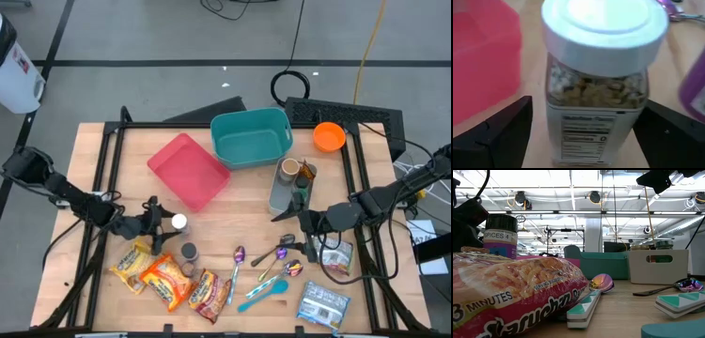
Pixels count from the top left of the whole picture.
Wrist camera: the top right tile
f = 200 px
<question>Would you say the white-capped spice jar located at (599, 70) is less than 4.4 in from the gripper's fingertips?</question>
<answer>yes</answer>
